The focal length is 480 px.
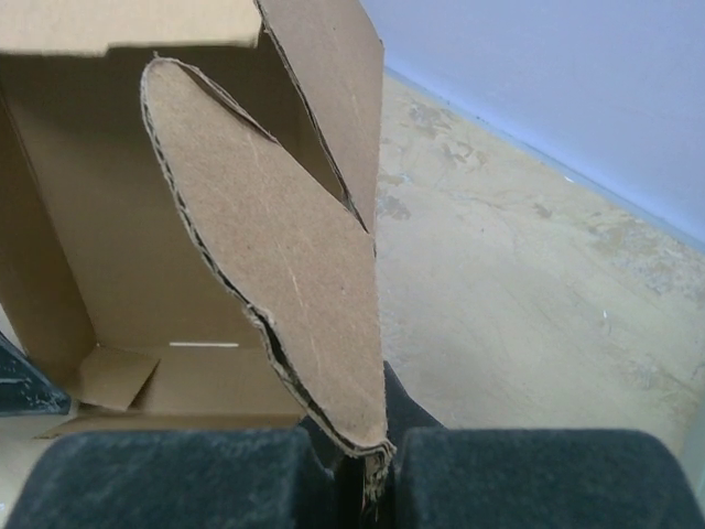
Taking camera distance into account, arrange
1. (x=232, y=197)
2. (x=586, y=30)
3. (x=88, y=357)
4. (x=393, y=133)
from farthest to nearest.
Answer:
(x=393, y=133) > (x=586, y=30) > (x=88, y=357) > (x=232, y=197)

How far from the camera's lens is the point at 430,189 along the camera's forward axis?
0.544m

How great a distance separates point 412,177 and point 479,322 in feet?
0.652

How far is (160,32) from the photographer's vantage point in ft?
0.626

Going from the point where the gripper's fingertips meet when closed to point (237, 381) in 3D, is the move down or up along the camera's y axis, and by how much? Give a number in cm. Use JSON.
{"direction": "down", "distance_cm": 7.1}

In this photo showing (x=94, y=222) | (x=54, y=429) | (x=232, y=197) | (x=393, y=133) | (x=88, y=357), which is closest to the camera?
(x=232, y=197)

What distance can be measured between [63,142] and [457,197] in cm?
37.6

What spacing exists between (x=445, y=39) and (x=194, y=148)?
0.628 m

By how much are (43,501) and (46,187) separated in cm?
36.2

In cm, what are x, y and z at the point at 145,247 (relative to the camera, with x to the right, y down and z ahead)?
(-15.2, -1.3, 36.1)

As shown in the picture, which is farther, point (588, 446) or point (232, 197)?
point (232, 197)

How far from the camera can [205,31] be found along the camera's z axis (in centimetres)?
19.5

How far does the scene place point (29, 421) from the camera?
38.9cm

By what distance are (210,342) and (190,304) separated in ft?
0.151

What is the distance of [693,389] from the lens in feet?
1.301

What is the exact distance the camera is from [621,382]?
0.401 meters

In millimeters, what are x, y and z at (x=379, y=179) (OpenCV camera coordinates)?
(32, -98, 554)

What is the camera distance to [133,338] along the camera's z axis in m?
0.419

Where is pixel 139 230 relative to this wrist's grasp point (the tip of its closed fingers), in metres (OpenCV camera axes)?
(-0.159, -0.052, 0.204)

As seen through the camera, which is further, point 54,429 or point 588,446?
point 54,429

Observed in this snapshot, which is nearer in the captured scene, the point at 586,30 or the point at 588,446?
the point at 588,446

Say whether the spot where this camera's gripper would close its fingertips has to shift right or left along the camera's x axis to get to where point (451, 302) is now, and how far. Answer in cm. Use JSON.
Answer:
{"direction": "right", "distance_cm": 8.9}

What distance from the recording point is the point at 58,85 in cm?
29.3

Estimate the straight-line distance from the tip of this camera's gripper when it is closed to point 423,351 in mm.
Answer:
285

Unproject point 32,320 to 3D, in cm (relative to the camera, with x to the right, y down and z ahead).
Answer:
(-23.2, 4.1, 35.6)

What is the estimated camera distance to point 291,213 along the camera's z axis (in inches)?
3.42
